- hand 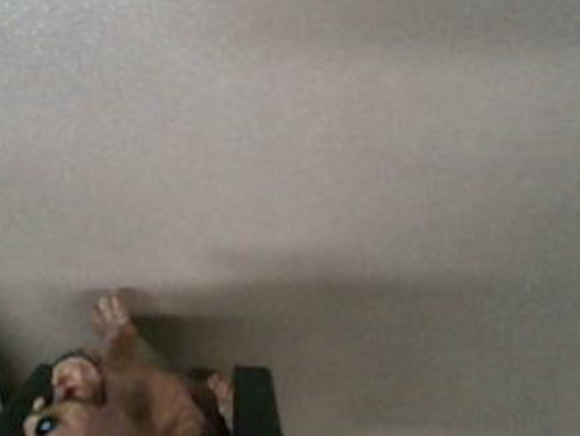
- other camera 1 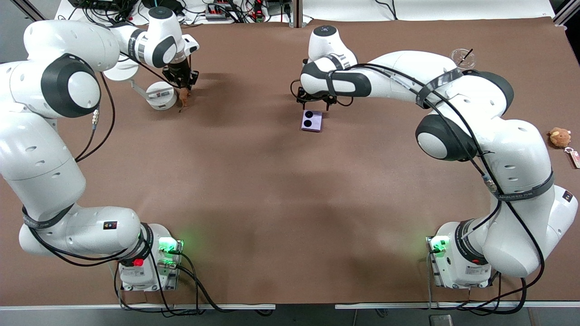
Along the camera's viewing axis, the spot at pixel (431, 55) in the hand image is 16.5 cm out.
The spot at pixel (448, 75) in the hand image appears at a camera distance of 16.6 cm.
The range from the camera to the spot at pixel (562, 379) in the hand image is 18.6 cm.
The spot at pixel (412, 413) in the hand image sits 19.0 cm from the camera.
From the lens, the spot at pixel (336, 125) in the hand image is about 17.0 cm away.
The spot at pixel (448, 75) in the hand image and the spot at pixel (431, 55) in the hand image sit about 0.5 cm from each other.
